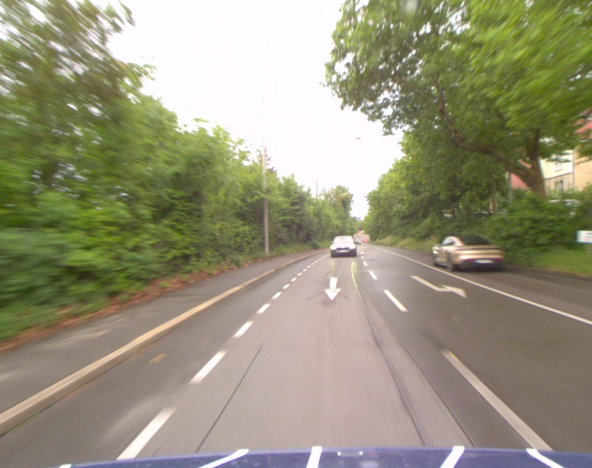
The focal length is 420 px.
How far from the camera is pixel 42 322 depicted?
23.2ft

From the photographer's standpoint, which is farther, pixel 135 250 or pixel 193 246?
pixel 193 246

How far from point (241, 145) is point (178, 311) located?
92.2 ft

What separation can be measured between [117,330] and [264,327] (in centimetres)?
251

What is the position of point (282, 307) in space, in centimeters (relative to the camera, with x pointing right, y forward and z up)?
(-28, 968, -169)

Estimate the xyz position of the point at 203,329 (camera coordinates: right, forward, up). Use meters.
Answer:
(-1.66, 7.74, -1.75)

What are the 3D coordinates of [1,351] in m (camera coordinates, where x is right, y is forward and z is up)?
(-3.90, 5.81, -1.56)

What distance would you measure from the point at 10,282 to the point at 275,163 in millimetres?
51568

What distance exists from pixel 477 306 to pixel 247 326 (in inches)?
195

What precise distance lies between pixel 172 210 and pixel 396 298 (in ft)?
27.4

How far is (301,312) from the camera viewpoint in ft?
29.8

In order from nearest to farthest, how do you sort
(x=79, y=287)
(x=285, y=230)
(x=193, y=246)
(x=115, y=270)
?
(x=79, y=287)
(x=115, y=270)
(x=193, y=246)
(x=285, y=230)

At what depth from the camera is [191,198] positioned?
47.8 ft

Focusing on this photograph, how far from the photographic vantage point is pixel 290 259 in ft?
86.0

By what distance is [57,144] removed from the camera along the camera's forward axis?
10.3m

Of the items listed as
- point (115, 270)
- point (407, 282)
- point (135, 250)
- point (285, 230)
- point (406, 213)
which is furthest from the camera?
point (406, 213)

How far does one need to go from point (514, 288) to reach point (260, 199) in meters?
15.6

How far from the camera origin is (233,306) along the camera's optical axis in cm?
1010

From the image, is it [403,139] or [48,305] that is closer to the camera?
[48,305]

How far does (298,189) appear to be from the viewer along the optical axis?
1515 inches

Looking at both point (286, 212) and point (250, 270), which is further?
point (286, 212)

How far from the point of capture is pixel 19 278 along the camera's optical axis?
6682 mm

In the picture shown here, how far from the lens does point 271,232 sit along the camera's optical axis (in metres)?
29.4
